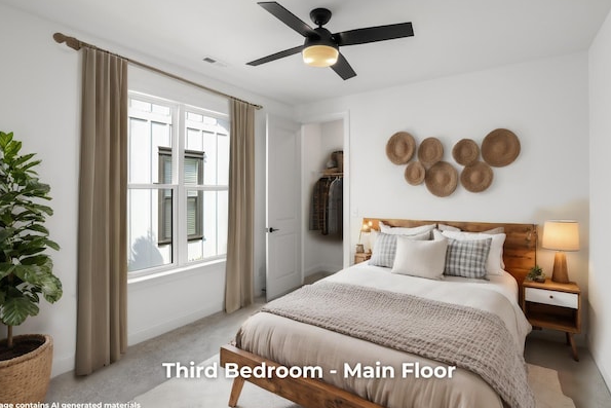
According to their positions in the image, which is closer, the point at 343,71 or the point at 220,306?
the point at 343,71

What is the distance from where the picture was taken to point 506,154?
130 inches

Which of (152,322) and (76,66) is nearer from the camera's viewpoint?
(76,66)

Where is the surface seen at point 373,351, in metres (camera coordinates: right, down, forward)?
(0.35, 0.76, 1.72)

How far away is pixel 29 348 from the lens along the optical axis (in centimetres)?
219

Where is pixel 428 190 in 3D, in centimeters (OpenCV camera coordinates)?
(141, -15, 379)

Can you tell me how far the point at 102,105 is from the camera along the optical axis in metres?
2.67

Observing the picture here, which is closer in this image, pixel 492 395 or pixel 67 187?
pixel 492 395

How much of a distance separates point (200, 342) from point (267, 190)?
191 centimetres

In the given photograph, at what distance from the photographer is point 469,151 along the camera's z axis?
11.5 feet

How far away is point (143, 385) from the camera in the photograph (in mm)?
2402

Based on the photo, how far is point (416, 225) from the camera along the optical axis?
3812 mm

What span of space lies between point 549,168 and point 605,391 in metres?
1.85

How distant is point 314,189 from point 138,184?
2850 millimetres

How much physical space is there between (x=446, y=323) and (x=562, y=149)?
7.46 ft

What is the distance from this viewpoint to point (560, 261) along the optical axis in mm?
2956

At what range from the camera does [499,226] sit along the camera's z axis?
3.34 meters

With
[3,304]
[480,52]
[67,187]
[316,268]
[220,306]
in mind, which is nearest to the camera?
[3,304]

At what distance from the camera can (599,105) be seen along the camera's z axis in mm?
2638

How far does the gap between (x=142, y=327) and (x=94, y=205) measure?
48.0 inches

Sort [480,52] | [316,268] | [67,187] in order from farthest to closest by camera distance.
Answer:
1. [316,268]
2. [480,52]
3. [67,187]

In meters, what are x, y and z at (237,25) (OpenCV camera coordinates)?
(-0.52, -1.36, 2.54)

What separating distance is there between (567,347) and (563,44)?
265 cm
